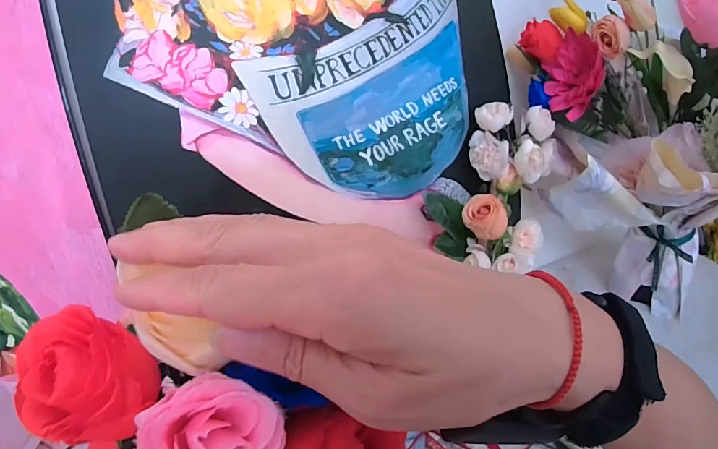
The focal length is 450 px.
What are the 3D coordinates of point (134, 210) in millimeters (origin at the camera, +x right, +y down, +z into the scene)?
(-91, -6, 166)

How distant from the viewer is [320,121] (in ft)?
1.407

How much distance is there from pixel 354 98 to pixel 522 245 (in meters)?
0.225

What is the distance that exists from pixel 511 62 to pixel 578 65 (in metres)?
0.105

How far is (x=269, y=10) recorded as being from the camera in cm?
38.5

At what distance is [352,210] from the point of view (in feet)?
1.501

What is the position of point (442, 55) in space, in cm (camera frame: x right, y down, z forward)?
(9.8, -17.6, 44.8)

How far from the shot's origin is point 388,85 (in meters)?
0.438

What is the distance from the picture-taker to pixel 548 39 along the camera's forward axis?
1.428 feet

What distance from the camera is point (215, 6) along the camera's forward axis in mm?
369

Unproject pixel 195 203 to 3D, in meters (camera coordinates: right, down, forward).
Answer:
(-0.163, -0.021, 0.422)

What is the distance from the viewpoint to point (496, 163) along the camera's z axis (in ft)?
1.458

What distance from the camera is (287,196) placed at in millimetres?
437

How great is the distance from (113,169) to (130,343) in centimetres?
31.5

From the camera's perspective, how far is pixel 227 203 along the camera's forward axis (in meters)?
0.429

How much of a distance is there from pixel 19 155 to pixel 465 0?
505mm

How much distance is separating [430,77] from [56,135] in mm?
388

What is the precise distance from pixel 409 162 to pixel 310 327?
0.375 metres
